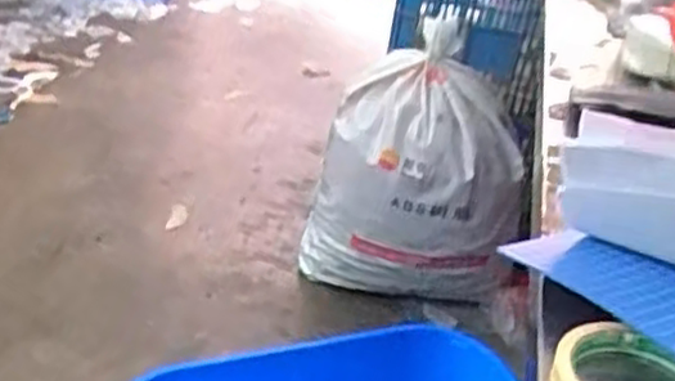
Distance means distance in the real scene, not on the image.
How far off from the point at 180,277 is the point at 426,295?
1.625ft

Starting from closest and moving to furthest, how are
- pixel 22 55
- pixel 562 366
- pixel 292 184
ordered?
pixel 562 366
pixel 292 184
pixel 22 55

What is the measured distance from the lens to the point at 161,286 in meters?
1.68

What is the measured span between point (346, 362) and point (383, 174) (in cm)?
37.7

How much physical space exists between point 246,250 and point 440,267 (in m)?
0.47

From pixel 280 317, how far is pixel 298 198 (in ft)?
1.62

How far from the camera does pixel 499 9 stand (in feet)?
6.31

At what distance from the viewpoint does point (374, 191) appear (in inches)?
62.61

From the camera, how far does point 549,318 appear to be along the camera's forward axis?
55.5cm

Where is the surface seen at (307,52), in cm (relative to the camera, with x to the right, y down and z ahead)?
(-9.9, -46.2, 286.2)

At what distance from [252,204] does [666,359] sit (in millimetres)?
1633

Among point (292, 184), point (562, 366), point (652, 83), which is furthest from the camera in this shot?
point (292, 184)

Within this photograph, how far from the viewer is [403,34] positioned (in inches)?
65.43

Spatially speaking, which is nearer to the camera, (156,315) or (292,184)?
(156,315)

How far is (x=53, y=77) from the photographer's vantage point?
2.48 m

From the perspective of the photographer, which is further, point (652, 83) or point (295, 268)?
point (295, 268)

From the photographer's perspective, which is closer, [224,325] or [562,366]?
[562,366]

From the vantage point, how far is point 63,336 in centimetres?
153.7

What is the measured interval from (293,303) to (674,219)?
123.1 cm

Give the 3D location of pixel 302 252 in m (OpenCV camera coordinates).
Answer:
(-0.073, 0.130, 1.800)

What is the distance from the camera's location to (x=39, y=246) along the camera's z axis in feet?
5.86

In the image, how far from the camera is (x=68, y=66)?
266.4 cm

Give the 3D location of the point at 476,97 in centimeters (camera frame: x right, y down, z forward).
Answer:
(25.0, -16.8, 155.8)
